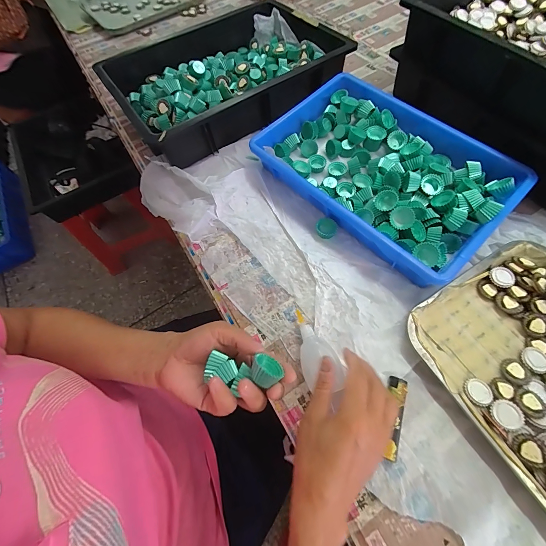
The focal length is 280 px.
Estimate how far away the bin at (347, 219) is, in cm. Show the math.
Edge pixels: (302, 101), (485, 241)
Physical size ≈ 37.8 cm
Apparent size = √((485 - 302)² + (241 - 101)²) = 230 px
Distance = focal length × physical size / apparent size = 280 × 37.8 / 230 = 46.0 cm
